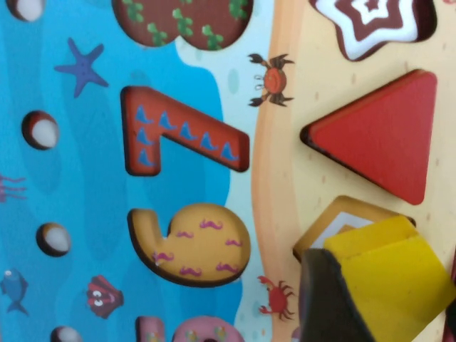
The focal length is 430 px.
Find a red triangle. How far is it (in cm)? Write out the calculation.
Pixel: (381, 136)
Endpoints: (358, 172), (418, 69)
Size in the image = sqrt((418 - 358)**2 + (172 - 69)**2) = 119 px
True size ~ 3.1 cm
Distance = focal length * true size / size in the image = 430 * 3.1 / 119 = 11.2 cm
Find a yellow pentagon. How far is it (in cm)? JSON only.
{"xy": [391, 272], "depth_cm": 10.9}
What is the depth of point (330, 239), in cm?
11.8
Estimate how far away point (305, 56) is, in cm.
11.8
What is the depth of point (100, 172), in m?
0.133
